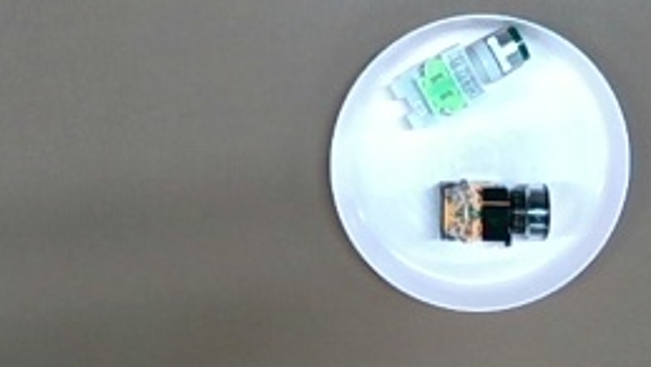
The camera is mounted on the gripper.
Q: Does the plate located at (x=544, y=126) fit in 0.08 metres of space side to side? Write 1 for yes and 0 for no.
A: 0
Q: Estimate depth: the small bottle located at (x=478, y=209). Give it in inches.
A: 23.3 inches
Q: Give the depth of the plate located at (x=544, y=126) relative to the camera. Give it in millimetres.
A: 612 millimetres
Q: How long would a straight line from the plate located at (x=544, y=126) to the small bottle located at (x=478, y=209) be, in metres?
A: 0.070 metres
